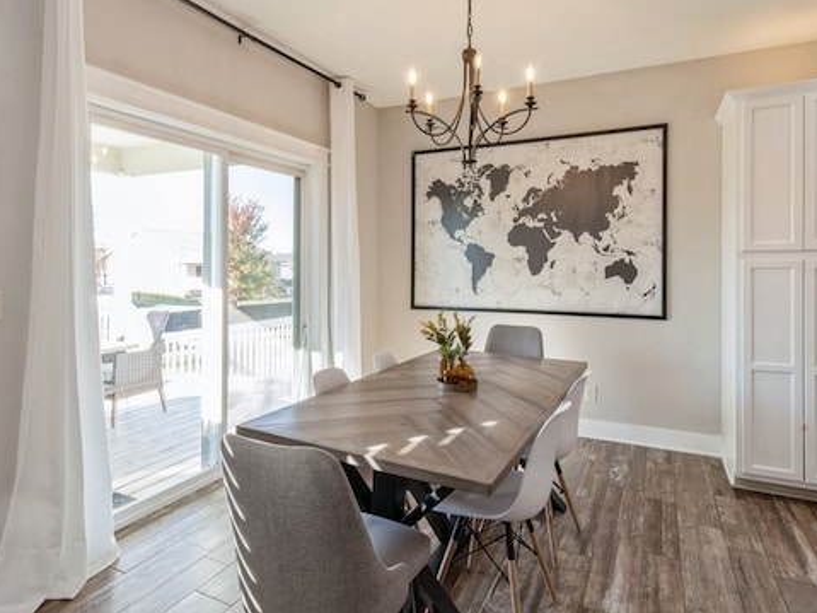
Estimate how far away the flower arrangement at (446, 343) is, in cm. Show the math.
Edge pixels: (453, 312), (453, 385)
Actual span ≈ 34.4 cm
Apparent span = 385 - 312 = 73 px
Focal length ≈ 510 px
Depth = focal length * actual span / apparent span = 510 * 34.4 / 73 = 240.3 cm
